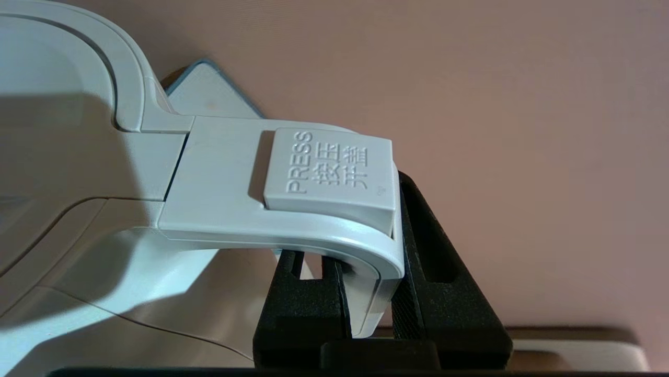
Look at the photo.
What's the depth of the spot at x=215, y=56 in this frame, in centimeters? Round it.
29 cm from the camera.
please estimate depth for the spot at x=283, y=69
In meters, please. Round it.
0.29 m.
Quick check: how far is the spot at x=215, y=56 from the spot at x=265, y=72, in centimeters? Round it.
Straight line: 5 cm.
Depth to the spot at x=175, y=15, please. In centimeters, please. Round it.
Close to 27 cm.
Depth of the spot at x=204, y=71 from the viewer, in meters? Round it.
Maybe 0.27 m.
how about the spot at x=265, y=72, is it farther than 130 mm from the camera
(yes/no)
Yes
